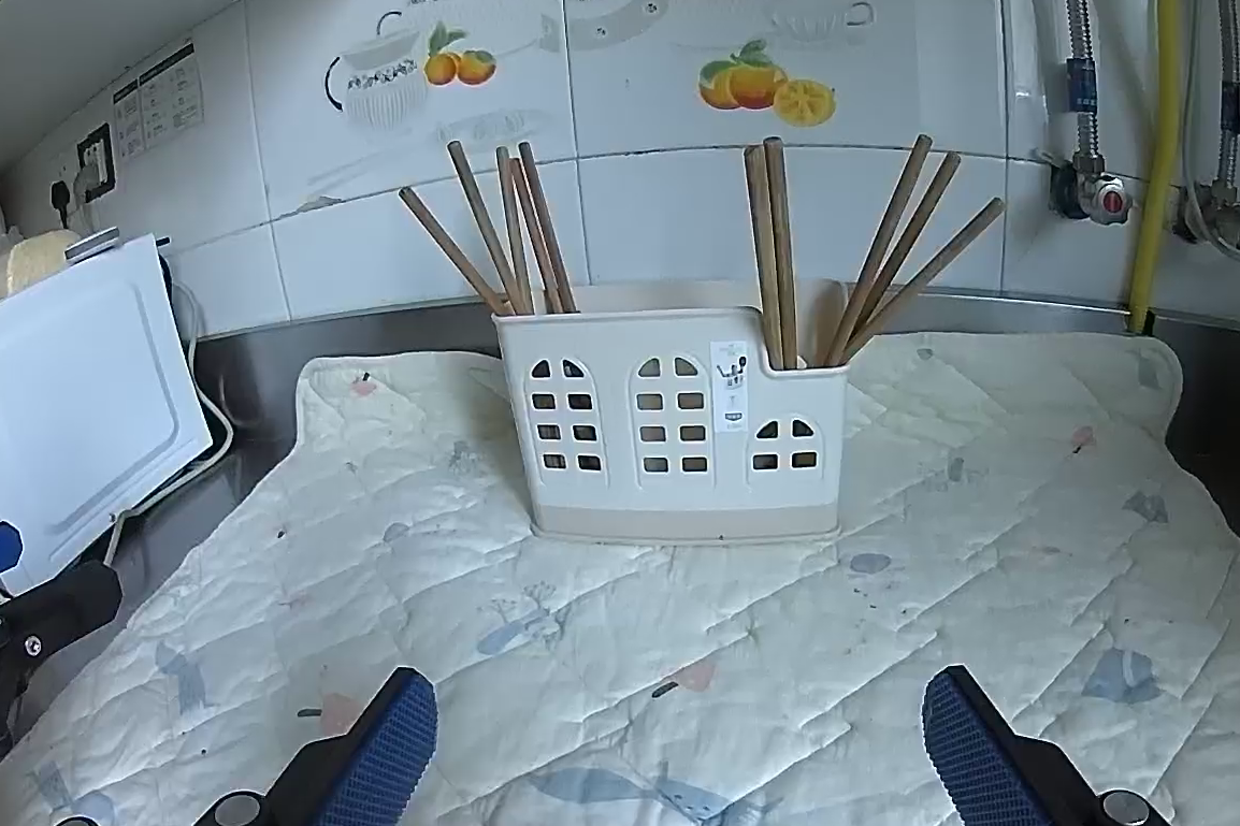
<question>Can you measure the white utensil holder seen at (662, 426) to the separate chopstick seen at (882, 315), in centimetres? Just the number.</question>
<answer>13.3</answer>
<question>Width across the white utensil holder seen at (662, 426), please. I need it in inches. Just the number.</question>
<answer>7.4</answer>
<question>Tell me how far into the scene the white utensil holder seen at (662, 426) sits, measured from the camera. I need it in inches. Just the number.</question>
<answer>14.3</answer>
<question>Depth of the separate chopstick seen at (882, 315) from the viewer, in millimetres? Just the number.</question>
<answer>315</answer>
